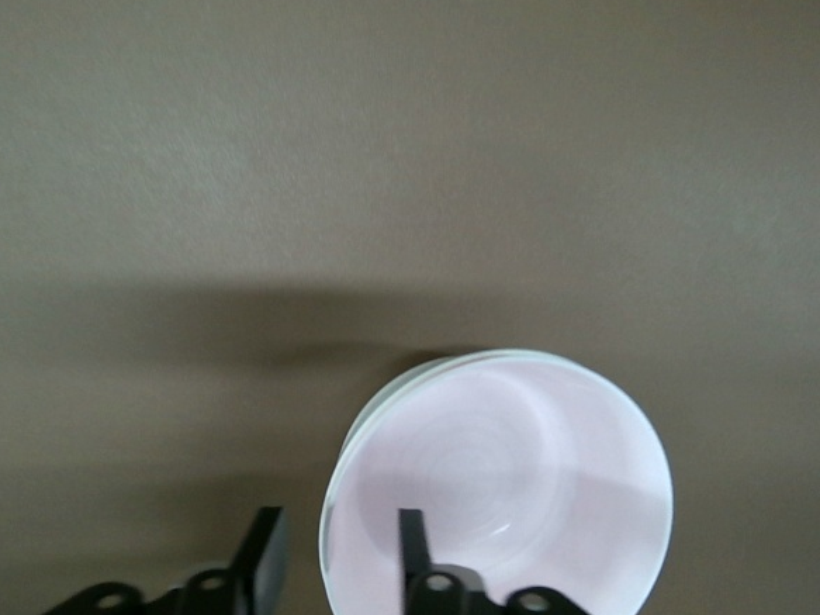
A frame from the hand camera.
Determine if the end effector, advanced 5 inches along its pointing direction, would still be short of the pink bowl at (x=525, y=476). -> no
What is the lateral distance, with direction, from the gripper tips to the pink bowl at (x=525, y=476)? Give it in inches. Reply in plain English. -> 2.8 inches to the right, approximately.
